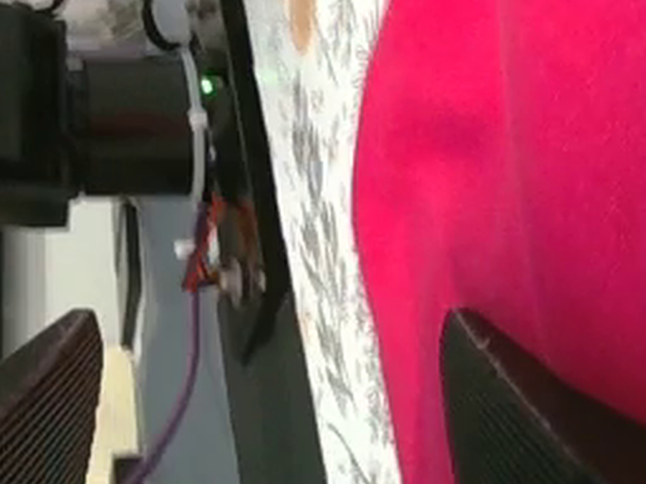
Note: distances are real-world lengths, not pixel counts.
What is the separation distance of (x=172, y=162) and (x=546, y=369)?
29.8cm

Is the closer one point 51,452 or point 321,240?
point 51,452

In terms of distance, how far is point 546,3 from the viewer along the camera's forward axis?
0.12m

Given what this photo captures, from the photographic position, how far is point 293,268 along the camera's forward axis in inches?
12.85

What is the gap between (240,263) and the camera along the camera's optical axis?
382 millimetres

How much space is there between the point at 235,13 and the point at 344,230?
175 mm

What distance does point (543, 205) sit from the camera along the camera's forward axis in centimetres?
12.4

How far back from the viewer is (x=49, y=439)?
11.4 centimetres

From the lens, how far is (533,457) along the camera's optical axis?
9.8cm

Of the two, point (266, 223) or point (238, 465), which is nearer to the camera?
point (266, 223)

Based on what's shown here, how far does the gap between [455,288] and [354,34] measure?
11.7cm

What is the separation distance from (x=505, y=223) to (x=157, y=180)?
0.903 ft

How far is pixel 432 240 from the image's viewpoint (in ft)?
0.56

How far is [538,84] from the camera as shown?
12.1 cm

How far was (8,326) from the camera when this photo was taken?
8.343ft

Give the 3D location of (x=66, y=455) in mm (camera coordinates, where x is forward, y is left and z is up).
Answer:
(123, 32, -27)

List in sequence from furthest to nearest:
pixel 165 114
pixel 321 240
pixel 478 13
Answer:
pixel 165 114
pixel 321 240
pixel 478 13

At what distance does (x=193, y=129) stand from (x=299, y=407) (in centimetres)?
13.0

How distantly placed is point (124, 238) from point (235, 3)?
0.46 metres

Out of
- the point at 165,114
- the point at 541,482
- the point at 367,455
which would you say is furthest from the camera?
the point at 165,114

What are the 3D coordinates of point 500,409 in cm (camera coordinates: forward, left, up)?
(11.2, -2.0, -1.9)

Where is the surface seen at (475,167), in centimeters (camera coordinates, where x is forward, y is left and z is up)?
(15.5, -2.4, 1.2)

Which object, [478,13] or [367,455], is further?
[367,455]
